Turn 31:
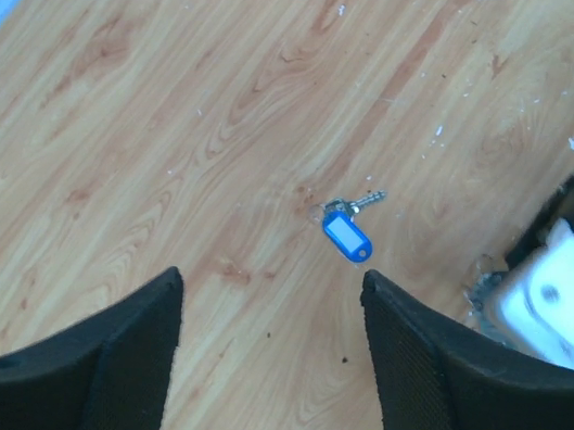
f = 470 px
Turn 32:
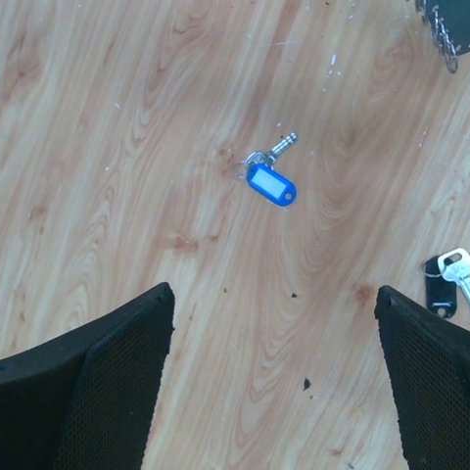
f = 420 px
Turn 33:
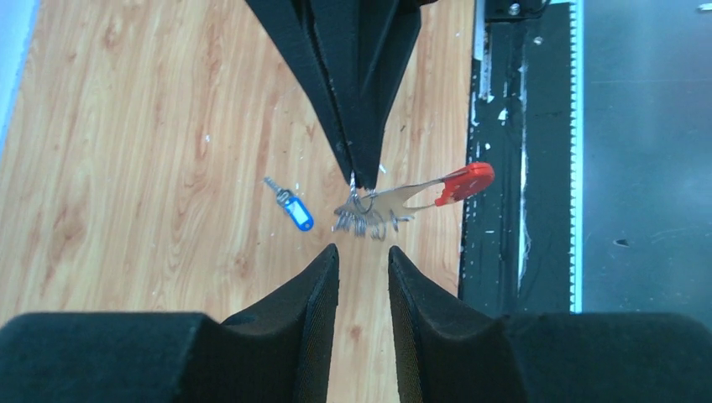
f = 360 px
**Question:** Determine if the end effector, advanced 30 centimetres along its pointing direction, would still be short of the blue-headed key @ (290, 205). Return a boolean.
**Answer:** false

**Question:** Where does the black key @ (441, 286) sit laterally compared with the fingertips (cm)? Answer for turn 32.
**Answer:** 12.5 centimetres to the right

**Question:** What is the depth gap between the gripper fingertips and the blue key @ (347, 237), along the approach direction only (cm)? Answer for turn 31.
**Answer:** 15.1 centimetres

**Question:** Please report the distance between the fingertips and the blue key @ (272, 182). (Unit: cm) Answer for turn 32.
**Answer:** 22.5 centimetres

